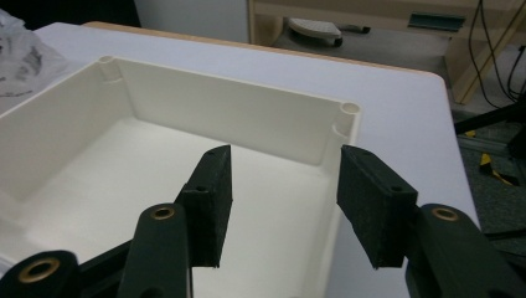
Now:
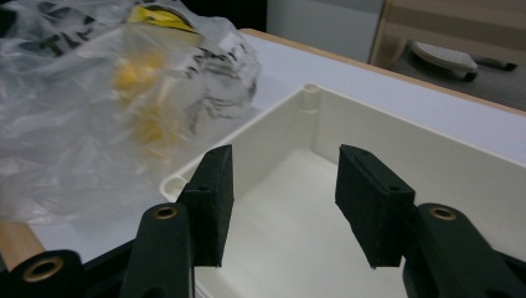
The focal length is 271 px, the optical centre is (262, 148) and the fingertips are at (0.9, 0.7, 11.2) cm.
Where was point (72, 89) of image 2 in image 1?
out of view
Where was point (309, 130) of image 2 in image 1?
[124, 99]
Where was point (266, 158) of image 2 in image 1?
[77, 131]
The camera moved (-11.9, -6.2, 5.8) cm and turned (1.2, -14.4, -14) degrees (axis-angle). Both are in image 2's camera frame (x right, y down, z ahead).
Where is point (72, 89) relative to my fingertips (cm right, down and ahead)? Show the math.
Match in image 1: out of view, so can't triangulate
Depth ~ 22.1 cm
Right of the camera ~ -15.7 cm
Down from the camera ~ -4.9 cm
Offset = (right, down, depth) - fingertips = (-15.7, -4.9, 22.1) - (0.9, 0.7, 11.2) = (-16.6, -5.6, 10.9) cm
Between the fingers? no
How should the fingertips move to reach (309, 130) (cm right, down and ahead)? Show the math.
Match in image 1: (124, 99)
Lens distortion: small
Without the rotation = (124, 99) rotated by (-1.2, 14.4, 14) degrees = (215, 87)
Disparity in x = 215 - 309 = -94 px
Pixels from centre = 215 - 262 = -47 px
Depth = (focal length * move right - pixels from centre * move ahead) / disparity = (271 * (-11.9) - (-47) * 5.8) / (-94) = (-3224.9 - (-272.6)) / (-94) = -2952.3 / (-94) = 31.4 cm
Right of the camera = (x - centre x) * depth / focal length = (309 - 262) * 31.4 / 271 = 5.4 cm
Down from the camera = (y - centre y) * depth / focal length = (130 - 148) * 31.4 / 271 = -2.1 cm
Offset = (right, down, depth) - fingertips = (5.4, -2.1, 31.4) - (0.9, 0.7, 11.2) = (4.5, -2.8, 20.2) cm
Between the fingers? no
